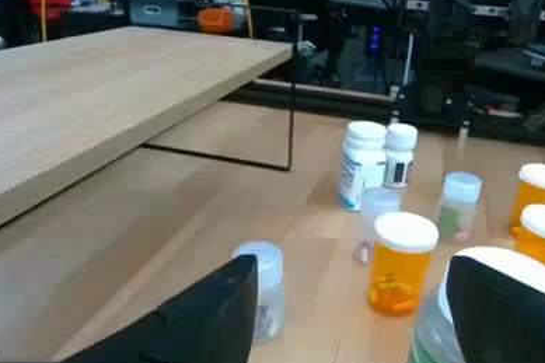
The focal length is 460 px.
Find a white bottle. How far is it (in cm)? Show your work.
Location: (364, 159)
Endpoints: (357, 209), (369, 123)
Span in pixels = sqrt((369 - 357)^2 + (209 - 123)^2) = 87 px
Real span: about 9.0 cm
Distance = focal length * real span / span in pixels = 460 * 9.0 / 87 = 47.6 cm
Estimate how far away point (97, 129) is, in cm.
22.8
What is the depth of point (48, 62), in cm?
34.3
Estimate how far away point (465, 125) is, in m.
0.71
